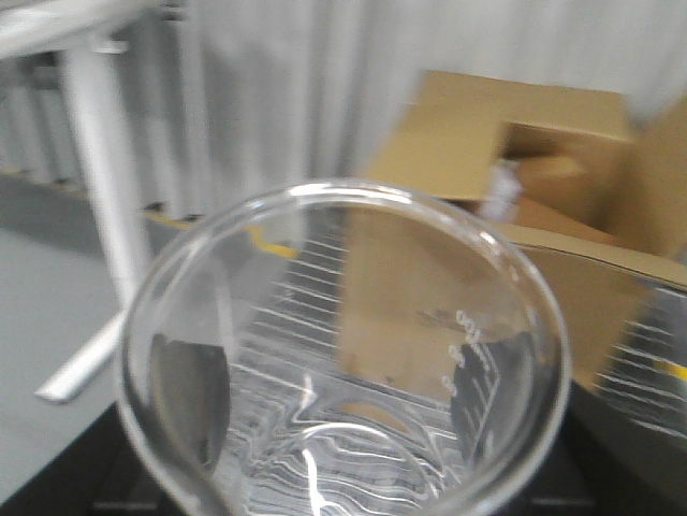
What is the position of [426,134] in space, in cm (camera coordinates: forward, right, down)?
(106.1, 16.8, -21.1)

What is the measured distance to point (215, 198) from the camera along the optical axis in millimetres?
1755

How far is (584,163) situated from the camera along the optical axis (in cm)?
116.6

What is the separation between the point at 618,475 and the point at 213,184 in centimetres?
173.6

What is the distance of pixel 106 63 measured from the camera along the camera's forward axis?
1.113 m

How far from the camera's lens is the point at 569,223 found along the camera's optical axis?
3.747 ft

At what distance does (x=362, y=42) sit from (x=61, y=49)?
0.706m

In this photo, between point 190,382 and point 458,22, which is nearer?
point 190,382

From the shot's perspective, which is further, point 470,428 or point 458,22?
point 458,22

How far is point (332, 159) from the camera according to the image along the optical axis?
162.1cm

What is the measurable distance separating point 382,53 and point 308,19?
0.220 m

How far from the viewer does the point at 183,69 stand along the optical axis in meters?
1.507

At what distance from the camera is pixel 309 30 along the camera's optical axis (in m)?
1.324

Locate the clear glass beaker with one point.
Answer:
(472,344)

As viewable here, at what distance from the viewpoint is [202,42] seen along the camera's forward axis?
58.09 inches

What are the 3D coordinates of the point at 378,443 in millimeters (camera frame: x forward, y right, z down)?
(126, 8, 48)

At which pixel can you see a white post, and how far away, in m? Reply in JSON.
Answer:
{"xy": [102, 183], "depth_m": 1.233}

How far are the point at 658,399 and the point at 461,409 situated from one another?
1.273 meters
